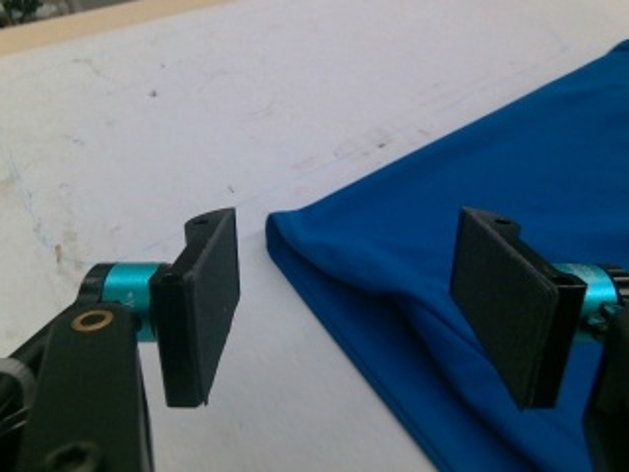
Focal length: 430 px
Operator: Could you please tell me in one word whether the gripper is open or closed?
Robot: Open
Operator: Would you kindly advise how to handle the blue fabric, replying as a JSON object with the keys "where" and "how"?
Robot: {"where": "the raised fold near the corner", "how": "pinch it gently and lift slowly so the fabric does not slip or bunch up"}
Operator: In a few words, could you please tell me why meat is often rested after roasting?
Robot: To help it keep its juices
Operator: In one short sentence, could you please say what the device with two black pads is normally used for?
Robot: It is normally used to grasp and hold objects.
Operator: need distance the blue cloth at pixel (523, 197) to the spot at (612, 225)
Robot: approximately 4.7 cm
